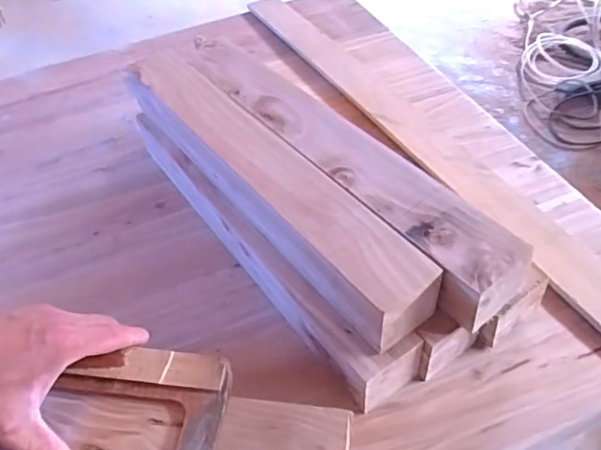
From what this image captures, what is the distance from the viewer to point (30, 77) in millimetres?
840

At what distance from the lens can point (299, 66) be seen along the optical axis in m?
0.790

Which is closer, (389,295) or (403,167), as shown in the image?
(389,295)

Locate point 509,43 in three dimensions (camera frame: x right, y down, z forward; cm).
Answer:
(70.2, -61.1, 177.1)

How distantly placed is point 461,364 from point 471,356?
0.012 m

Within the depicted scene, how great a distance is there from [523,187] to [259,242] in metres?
0.315

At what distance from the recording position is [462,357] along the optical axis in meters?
0.458

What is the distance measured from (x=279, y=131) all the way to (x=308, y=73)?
30.4 cm

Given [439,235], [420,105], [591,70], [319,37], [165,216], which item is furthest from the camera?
[591,70]

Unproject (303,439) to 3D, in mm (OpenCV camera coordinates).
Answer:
(2, 148, 364)

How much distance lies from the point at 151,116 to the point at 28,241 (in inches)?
7.76

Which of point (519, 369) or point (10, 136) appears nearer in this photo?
point (519, 369)

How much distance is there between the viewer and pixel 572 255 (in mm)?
513

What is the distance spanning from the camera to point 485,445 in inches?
16.02

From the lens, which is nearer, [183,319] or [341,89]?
[183,319]

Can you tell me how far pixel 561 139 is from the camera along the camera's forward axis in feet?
4.641

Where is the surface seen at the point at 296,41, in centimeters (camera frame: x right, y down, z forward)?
(-0.6, -29.8, 85.5)

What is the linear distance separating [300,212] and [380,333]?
0.382 feet

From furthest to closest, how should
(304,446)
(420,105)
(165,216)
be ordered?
(420,105) → (165,216) → (304,446)

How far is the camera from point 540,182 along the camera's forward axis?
23.62 inches

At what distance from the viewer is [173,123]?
0.560 metres

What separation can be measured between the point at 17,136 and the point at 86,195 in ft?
0.645

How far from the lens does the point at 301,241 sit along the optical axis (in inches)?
16.53
